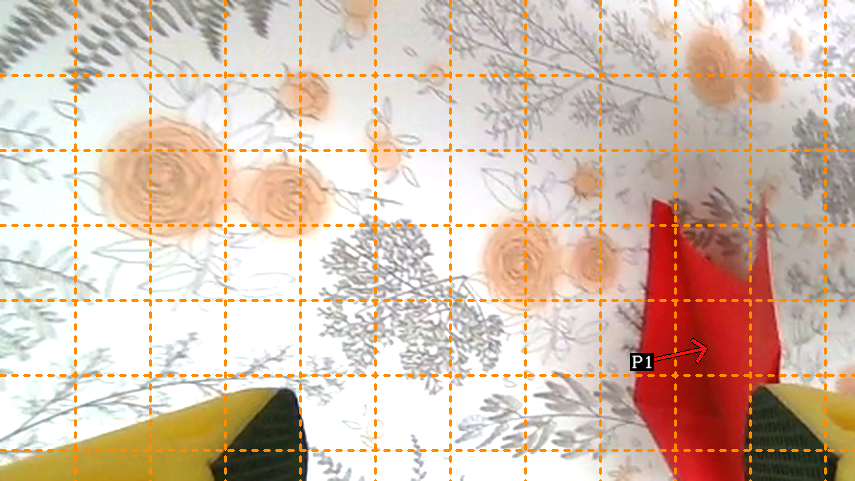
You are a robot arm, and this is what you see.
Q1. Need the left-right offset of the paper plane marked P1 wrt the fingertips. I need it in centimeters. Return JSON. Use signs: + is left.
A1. {"left_cm": -9.4}

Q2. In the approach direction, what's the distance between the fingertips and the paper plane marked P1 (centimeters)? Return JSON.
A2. {"result_cm": 21.9}

